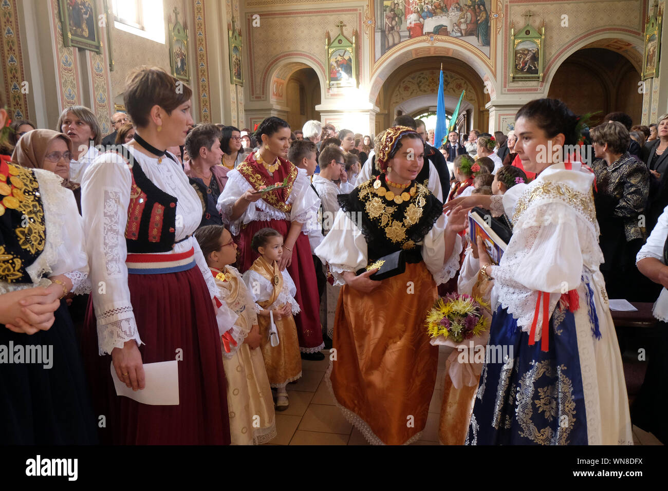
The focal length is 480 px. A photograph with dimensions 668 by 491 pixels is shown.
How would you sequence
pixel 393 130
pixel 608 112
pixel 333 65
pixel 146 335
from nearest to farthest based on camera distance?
pixel 146 335
pixel 393 130
pixel 333 65
pixel 608 112

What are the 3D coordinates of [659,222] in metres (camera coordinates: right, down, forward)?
(1.54, -0.11, 2.29)

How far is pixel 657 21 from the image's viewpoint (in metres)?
12.0

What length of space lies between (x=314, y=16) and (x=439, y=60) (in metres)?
6.47

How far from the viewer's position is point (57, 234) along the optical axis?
4.97 feet

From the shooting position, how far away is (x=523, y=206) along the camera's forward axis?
197 centimetres

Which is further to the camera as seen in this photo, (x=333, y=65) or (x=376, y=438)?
(x=333, y=65)

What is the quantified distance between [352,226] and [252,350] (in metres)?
0.92

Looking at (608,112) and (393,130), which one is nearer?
(393,130)

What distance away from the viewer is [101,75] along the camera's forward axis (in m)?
8.23

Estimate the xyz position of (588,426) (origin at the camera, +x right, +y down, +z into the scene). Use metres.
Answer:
(1.00, 0.71, 1.90)

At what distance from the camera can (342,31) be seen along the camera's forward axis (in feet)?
46.8

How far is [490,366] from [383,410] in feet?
2.43

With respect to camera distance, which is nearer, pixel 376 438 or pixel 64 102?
pixel 376 438

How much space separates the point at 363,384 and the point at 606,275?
2598mm

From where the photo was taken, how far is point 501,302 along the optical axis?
2.15m

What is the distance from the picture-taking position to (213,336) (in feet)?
6.54

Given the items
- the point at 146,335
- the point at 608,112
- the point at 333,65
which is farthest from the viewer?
the point at 608,112

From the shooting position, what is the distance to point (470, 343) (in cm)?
244

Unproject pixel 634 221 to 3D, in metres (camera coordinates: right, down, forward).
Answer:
(2.52, -0.20, 4.04)

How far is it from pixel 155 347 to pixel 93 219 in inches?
20.8

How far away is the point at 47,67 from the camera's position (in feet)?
23.7

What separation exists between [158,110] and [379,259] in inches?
54.5
